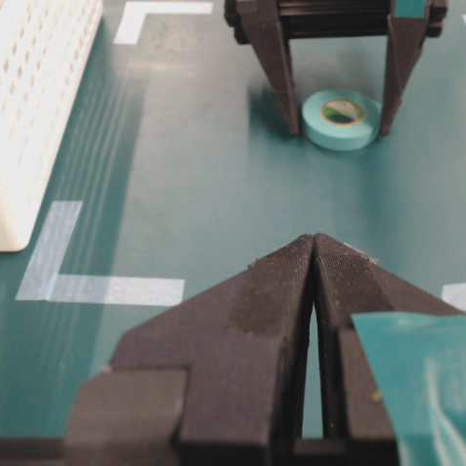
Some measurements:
gripper aperture needed for the tape @ <342, 118>? No need to be exact. -> The tape @ <342, 118>: about 5 cm.
Could you estimate how far the tape @ <342, 118> is from the camera? No need to be exact. -> It's roughly 42 cm from the lens.
